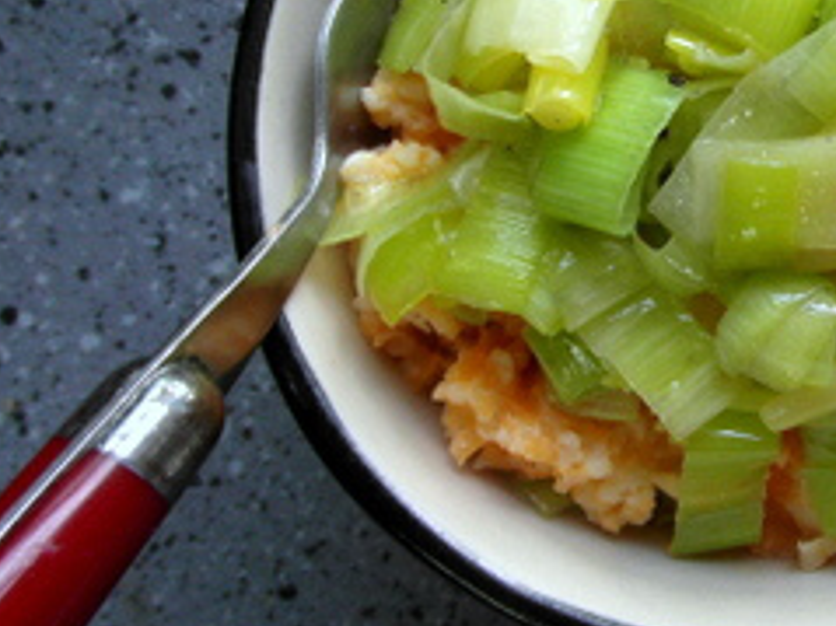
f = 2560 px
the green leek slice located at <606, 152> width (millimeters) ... 18
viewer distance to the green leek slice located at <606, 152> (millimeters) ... 303
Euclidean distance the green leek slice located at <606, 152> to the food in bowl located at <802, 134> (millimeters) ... 23
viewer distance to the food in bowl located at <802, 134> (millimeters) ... 301
